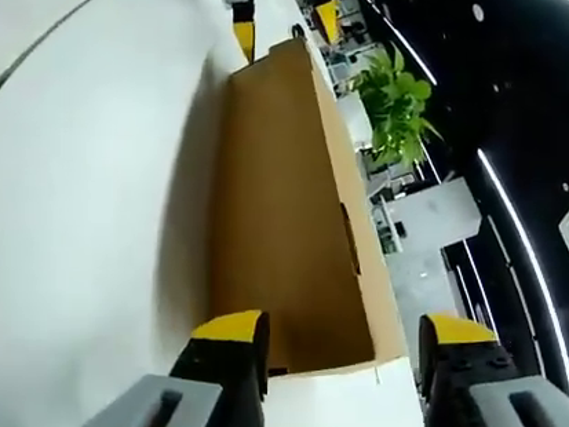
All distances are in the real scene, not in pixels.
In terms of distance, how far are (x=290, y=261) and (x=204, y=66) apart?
0.20 metres

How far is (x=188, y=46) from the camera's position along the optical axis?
222mm

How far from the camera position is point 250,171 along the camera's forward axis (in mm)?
200

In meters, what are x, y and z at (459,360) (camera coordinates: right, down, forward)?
(0.051, 0.048, 0.069)

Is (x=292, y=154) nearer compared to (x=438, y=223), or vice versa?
(x=292, y=154)

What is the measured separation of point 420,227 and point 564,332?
3.19m

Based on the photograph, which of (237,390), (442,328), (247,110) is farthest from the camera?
(247,110)

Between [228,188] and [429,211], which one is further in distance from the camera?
[429,211]

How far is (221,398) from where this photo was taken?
0.207 ft

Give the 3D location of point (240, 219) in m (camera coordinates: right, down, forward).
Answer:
(-0.028, 0.004, 0.185)

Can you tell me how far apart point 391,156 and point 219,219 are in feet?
2.46

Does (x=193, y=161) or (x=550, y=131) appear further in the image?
(x=550, y=131)

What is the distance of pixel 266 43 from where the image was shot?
18.91 inches

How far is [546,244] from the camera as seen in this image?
2.37 m

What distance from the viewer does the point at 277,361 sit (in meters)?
0.13

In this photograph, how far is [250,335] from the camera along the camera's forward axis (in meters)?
0.10

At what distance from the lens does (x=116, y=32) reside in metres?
0.14

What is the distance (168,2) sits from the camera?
0.654ft

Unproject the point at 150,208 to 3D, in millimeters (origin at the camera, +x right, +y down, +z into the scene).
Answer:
(-74, -1, 149)

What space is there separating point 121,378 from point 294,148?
16.6 cm

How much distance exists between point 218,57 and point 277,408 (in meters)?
0.33

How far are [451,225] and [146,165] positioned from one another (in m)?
5.42

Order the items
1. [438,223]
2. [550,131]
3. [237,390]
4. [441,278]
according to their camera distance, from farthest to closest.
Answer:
[438,223], [550,131], [441,278], [237,390]
